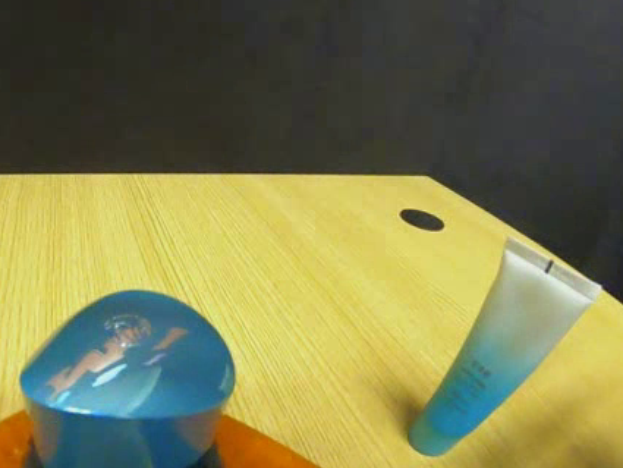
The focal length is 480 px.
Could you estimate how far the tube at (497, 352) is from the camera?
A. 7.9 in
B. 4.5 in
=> A
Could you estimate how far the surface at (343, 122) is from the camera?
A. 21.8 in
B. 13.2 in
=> A
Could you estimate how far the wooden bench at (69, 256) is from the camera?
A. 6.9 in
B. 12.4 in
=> B
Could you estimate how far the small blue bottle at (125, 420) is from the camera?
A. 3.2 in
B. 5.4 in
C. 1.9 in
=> A
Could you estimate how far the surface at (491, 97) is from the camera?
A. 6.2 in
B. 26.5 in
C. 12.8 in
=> B
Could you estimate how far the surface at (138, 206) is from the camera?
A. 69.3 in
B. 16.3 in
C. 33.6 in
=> B
